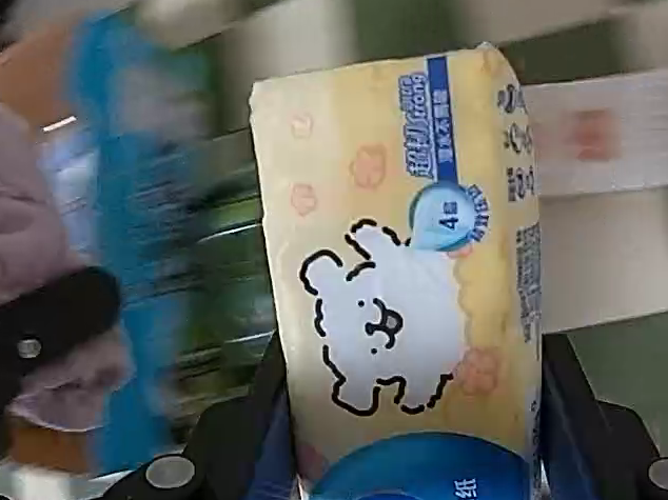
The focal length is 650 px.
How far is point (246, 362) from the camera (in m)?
0.319
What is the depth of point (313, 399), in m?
0.096
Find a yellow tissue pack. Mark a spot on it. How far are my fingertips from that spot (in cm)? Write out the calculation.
Where the fingertips would meet: at (426, 363), depth ≈ 12.9 cm
Yellow tissue pack: at (397, 174), depth ≈ 9.5 cm
Forward = object depth - fingertip depth = 9.5 - 12.9 = -3.4 cm
Right of the fingertips ≈ -0.4 cm
Down from the fingertips ≈ -3.8 cm
Distance = √(forward² + right² + down²) = √((-3.4)² + (-0.4)² + (-3.8)²) = 5.1 cm
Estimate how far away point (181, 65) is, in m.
0.373
